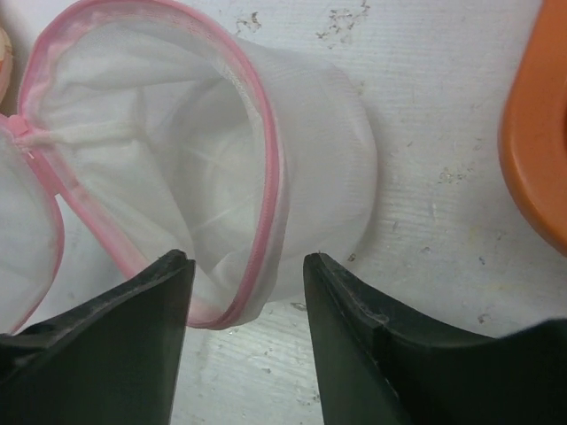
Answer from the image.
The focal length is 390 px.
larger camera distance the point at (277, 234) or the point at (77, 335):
the point at (277, 234)
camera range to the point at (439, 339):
6.6 centimetres
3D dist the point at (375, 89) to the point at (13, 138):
21.6 centimetres
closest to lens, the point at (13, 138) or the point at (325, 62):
the point at (13, 138)
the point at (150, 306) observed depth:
9.0 centimetres
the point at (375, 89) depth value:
25.1 centimetres
